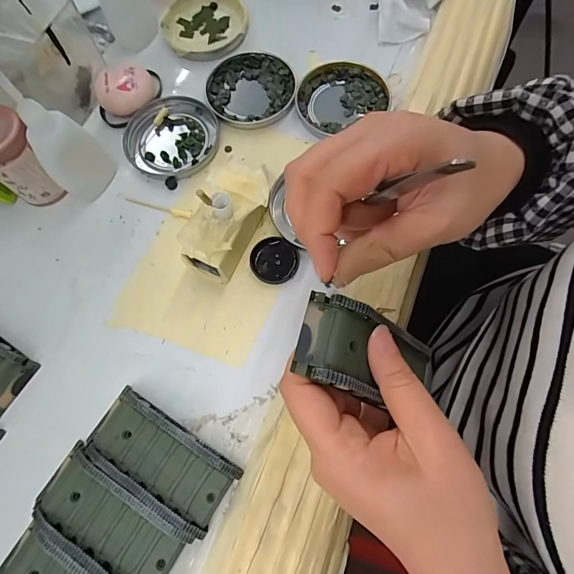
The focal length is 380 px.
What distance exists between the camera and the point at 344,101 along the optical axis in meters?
0.33

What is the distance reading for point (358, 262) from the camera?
17.5 cm

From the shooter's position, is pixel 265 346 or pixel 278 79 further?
pixel 278 79

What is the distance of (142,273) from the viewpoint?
291 mm

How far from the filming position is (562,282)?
0.685ft

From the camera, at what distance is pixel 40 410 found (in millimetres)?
263

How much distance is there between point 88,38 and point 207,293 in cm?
23.8

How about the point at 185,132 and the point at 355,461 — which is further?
the point at 185,132

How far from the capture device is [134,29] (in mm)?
351

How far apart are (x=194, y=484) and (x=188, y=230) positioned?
0.530 ft

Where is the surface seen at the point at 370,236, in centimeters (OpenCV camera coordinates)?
(3.9, -2.3, 17.6)

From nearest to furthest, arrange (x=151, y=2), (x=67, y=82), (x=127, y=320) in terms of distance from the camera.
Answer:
(x=127, y=320), (x=67, y=82), (x=151, y=2)

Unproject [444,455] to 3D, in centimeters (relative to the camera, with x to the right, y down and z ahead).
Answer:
(6.9, 7.4, 16.6)

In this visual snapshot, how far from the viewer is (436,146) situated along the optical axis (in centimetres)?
16.4

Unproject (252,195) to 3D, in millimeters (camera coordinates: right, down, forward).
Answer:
(-25, -65, 266)

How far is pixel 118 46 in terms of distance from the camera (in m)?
0.35

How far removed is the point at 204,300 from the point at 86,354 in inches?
3.70

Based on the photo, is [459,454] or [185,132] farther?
[185,132]

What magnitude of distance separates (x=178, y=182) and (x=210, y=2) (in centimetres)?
20.6

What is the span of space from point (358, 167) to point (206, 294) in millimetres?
160

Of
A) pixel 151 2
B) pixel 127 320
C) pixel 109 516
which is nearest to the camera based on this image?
pixel 109 516

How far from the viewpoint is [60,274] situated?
0.965 ft

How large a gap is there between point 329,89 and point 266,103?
0.190 feet
